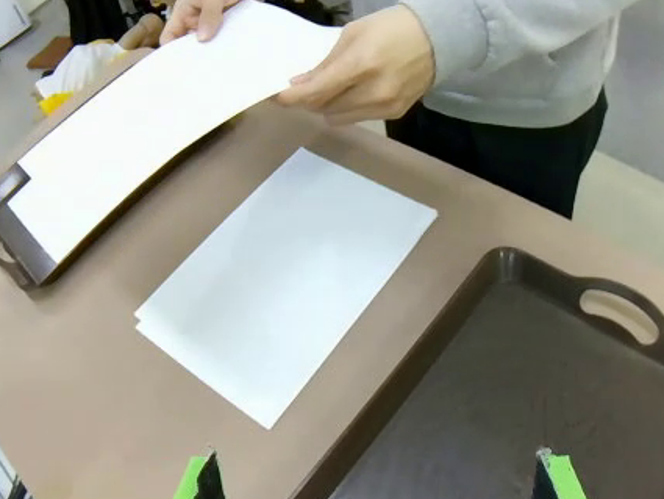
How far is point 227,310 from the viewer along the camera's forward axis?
59.6 cm

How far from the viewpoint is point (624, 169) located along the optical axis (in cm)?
173.9

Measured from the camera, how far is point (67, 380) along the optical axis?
0.585 metres

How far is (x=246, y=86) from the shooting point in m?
0.459

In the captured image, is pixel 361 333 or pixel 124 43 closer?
pixel 361 333

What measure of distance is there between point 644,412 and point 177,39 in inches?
22.41

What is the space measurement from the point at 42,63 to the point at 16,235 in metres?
2.670

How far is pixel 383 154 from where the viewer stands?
690 mm

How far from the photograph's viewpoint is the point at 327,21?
99.16 inches

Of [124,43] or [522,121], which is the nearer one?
[522,121]

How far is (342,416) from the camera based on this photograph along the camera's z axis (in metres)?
0.500

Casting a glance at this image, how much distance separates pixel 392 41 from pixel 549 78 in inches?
11.96

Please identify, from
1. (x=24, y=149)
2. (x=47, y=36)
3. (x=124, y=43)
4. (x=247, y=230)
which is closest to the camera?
(x=247, y=230)

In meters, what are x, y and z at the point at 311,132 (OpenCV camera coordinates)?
(-0.028, -0.156, 0.742)

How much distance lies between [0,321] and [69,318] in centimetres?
12.4

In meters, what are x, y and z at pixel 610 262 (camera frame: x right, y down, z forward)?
(0.289, 0.009, 0.540)

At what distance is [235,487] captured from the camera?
479mm

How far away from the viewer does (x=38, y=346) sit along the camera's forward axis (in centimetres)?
62.2

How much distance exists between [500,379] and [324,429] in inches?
6.61

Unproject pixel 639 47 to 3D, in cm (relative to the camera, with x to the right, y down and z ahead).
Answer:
(133.8, -92.9, 213.8)

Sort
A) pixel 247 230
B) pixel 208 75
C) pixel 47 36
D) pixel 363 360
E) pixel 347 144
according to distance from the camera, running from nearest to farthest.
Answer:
pixel 208 75 < pixel 363 360 < pixel 247 230 < pixel 347 144 < pixel 47 36

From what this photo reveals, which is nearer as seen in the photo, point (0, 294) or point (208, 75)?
point (208, 75)

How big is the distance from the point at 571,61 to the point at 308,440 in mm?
531
